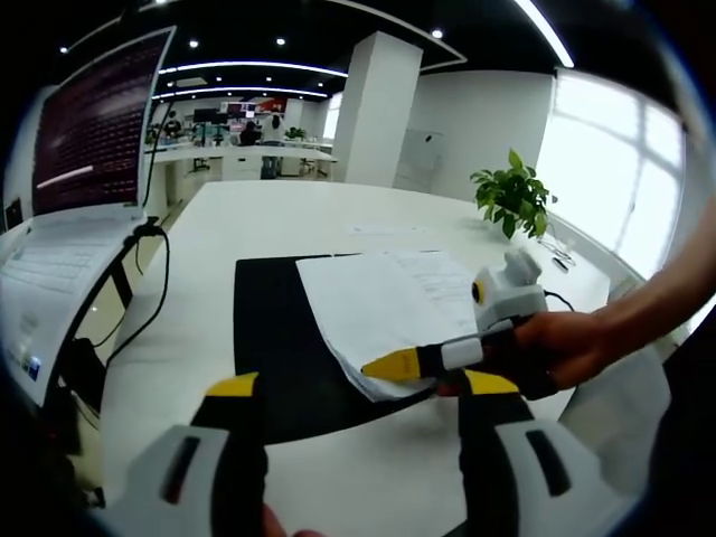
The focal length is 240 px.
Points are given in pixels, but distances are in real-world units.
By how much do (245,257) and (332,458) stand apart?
1.188 ft

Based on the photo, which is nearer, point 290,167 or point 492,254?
point 492,254

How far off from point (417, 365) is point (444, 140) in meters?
3.52

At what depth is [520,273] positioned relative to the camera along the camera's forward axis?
0.618 ft

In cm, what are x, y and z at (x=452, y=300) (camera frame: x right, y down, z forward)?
(16.2, 5.6, 39.4)

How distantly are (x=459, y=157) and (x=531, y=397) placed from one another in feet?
10.71

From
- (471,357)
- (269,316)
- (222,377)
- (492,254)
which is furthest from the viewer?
(492,254)

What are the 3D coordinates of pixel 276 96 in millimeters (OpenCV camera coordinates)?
(-2633, -5372, 5589)

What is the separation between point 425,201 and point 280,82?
22.500ft

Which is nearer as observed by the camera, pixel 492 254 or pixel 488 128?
pixel 492 254

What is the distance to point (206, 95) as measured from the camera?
13.457ft

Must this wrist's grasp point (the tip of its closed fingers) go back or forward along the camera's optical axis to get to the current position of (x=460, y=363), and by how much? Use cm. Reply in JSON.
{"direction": "forward", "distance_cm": 5.5}

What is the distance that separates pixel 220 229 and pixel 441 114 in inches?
141.84

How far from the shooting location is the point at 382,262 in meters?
0.47

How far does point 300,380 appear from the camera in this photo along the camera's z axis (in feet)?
0.74

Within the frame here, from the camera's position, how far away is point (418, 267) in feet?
1.55

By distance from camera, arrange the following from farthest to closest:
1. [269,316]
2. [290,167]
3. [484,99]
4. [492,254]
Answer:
[290,167], [484,99], [492,254], [269,316]

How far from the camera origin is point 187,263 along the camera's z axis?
34.9cm

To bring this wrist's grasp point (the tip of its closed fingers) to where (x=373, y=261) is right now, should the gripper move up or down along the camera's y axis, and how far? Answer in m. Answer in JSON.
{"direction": "up", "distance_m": 0.073}

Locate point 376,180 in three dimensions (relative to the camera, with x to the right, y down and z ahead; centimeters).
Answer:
(20.8, -119.5, 305.3)

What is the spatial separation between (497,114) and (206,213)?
3163 millimetres

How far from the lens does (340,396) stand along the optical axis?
0.22 m

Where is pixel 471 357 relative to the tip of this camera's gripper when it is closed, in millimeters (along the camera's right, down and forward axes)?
(86, 14, 52)

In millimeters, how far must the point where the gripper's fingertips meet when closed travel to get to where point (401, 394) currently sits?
136

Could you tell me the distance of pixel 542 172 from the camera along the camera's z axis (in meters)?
1.82

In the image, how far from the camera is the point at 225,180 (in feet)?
6.31

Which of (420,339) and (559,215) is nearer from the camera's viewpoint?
(420,339)
